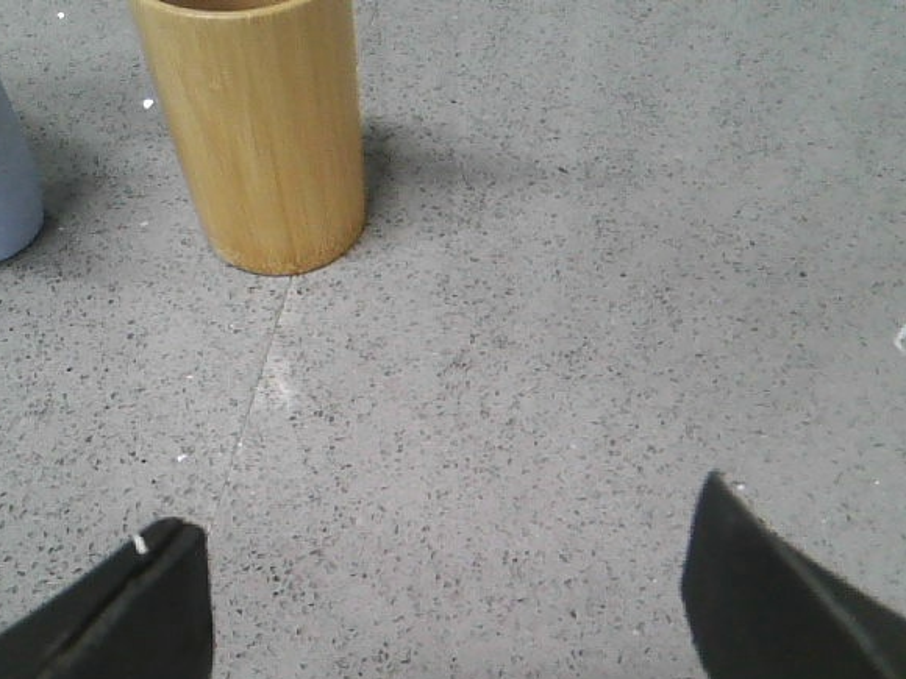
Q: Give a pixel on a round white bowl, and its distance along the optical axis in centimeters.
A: I can't answer that: there isn't a round white bowl in the photo.
